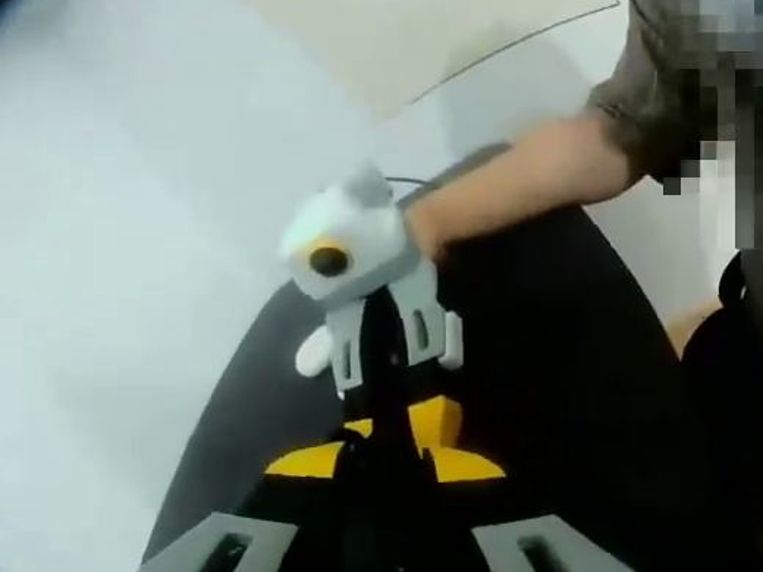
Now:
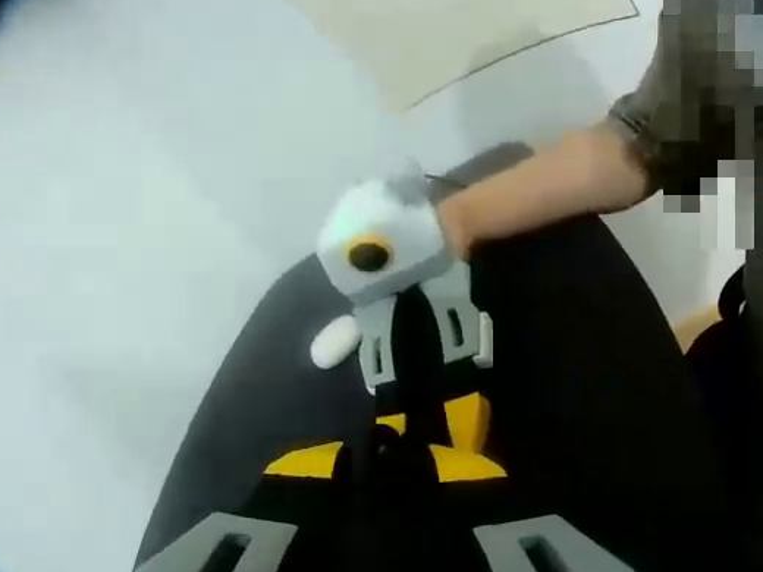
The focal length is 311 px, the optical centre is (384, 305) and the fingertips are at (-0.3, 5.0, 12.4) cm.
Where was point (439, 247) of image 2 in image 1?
[401, 247]
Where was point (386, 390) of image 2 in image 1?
[355, 395]
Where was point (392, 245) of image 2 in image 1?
[351, 248]
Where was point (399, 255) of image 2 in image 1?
[360, 258]
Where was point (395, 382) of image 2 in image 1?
[363, 386]
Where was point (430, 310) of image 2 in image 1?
[397, 312]
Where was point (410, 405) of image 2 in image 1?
[376, 409]
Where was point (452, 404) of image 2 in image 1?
[416, 407]
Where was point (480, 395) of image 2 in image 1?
[446, 397]
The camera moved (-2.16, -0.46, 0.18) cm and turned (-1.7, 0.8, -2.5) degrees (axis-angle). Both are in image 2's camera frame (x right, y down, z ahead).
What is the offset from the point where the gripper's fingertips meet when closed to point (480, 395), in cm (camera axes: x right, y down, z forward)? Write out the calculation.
In image 1: (446, 397)
Lens distortion: too large to triangulate
Depth ≈ 16.0 cm
Right of the camera ≈ 5.3 cm
Down from the camera ≈ 4.9 cm
From the fingertips = (right, down, depth) - fingertips = (5.3, 4.9, 16.0) - (-0.3, 5.0, 12.4) = (5.6, -0.1, 3.6) cm
Between the fingers? no
